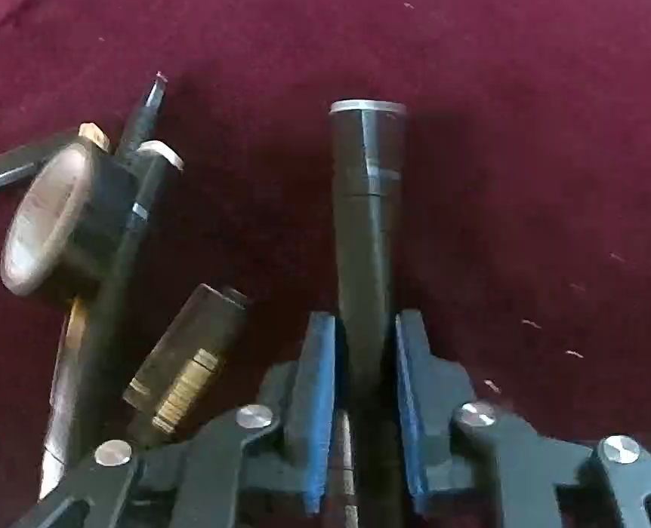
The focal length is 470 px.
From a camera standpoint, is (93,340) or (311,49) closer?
(93,340)

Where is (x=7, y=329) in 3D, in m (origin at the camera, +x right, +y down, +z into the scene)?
(-0.127, 0.030, 0.152)

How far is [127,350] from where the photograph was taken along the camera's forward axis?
0.141 metres

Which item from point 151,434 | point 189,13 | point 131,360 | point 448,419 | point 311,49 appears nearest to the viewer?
point 448,419

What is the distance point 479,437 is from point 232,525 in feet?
0.147

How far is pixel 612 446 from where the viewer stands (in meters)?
0.068

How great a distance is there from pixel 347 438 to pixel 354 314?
3.2 cm

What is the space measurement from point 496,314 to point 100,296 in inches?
4.70

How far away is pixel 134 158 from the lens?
154 mm

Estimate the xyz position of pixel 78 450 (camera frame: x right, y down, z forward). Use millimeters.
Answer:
(-73, 57, 116)

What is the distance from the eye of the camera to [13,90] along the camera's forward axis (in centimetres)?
20.5

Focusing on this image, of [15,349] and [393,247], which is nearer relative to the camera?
[393,247]

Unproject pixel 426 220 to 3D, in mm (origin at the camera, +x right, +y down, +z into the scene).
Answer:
(31, -13, 139)

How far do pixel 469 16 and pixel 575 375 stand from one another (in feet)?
0.476

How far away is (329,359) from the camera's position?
10.6cm

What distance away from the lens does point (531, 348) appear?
12.0cm

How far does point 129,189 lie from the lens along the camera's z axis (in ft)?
0.458

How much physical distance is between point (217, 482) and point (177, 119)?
143 mm

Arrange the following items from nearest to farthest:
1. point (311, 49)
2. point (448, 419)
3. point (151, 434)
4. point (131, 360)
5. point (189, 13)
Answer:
1. point (448, 419)
2. point (151, 434)
3. point (131, 360)
4. point (311, 49)
5. point (189, 13)

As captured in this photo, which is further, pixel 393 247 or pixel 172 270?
pixel 172 270

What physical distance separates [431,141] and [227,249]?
0.249 feet

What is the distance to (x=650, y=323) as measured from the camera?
0.373 ft

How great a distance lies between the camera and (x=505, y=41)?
158mm
